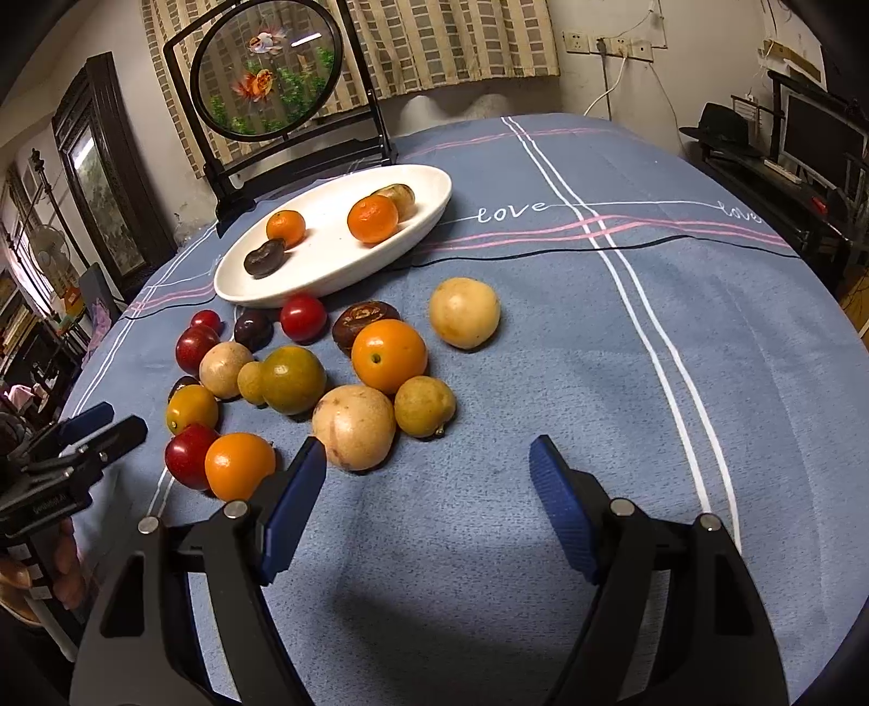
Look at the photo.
Query: In this image, which is closer: the white plate or the green-yellow fruit at [423, 401]?
Result: The green-yellow fruit is the nearer one.
Query: Can you estimate how wide the green-yellow fruit at [423, 401] actually is?
Result: It's about 0.026 m across.
